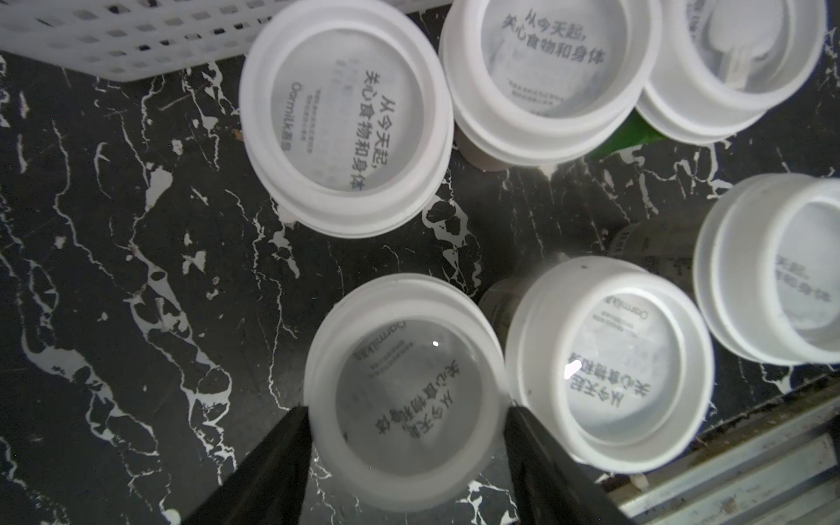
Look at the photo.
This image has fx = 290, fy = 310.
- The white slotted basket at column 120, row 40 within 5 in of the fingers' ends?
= No.
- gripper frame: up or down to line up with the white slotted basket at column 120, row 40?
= up
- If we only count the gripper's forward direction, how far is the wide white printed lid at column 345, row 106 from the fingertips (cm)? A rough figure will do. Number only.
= 5
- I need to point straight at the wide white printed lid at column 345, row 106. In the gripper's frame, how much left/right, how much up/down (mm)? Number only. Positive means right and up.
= [-22, 85]
